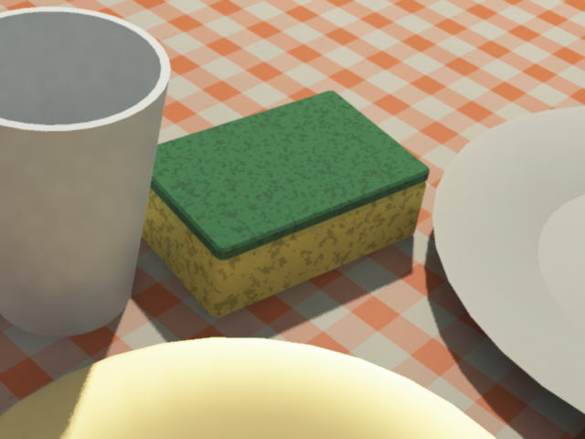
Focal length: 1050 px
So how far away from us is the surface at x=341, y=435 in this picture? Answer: 35.1 centimetres
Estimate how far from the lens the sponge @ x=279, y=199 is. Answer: 40.3 centimetres
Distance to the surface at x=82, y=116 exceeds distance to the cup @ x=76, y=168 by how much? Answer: 6.3 centimetres
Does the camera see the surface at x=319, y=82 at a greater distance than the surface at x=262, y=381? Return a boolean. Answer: True
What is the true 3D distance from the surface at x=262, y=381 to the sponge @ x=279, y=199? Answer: 7.6 centimetres
